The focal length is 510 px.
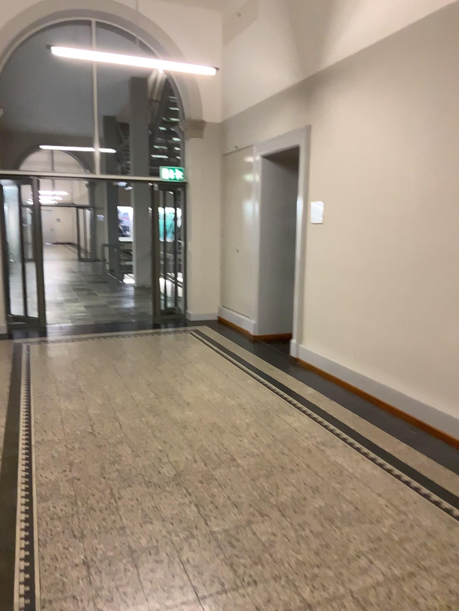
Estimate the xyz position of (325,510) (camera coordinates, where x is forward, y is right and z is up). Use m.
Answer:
(2.73, 0.52, -1.14)

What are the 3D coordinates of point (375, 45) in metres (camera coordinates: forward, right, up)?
(4.23, 1.22, 2.11)

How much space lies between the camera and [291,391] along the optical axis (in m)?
4.66

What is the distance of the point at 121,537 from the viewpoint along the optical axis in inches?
97.4

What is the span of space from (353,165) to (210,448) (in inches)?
110

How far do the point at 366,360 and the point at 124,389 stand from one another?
7.22 feet

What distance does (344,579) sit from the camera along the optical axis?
2193mm

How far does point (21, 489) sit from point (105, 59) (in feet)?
11.6

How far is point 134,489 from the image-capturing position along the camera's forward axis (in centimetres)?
292

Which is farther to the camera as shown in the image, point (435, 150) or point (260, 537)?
point (435, 150)

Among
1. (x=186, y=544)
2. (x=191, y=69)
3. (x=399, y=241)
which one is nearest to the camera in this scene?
(x=186, y=544)

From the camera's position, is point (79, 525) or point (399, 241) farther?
point (399, 241)

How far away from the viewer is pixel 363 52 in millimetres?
4379

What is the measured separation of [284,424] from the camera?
390cm

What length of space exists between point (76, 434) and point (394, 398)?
251 cm

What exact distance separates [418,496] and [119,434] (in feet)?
6.66

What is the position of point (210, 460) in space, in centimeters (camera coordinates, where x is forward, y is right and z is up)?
(329, -12, -105)

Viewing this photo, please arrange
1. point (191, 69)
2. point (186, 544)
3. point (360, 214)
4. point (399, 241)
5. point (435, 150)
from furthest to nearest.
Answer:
point (191, 69) → point (360, 214) → point (399, 241) → point (435, 150) → point (186, 544)

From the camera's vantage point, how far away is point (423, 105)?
12.3 ft

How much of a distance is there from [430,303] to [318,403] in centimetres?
128

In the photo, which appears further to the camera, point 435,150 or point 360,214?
point 360,214

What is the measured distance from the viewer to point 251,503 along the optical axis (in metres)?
2.79

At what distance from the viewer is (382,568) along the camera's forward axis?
89.4 inches
